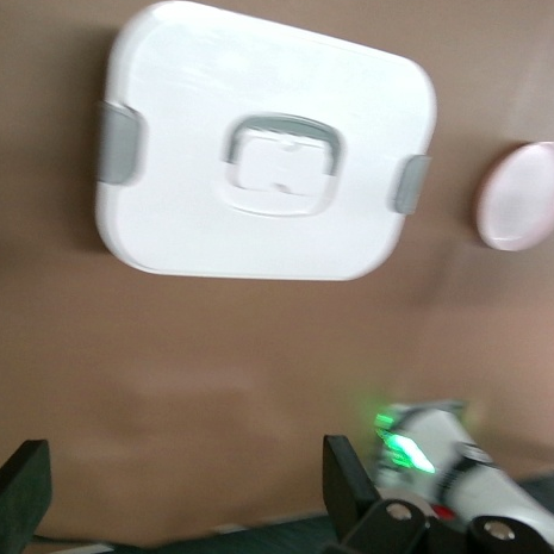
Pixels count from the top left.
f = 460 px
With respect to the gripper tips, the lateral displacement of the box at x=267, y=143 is 56mm to the right.
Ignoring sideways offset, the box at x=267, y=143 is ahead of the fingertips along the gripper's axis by 289mm.
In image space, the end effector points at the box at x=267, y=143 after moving up.
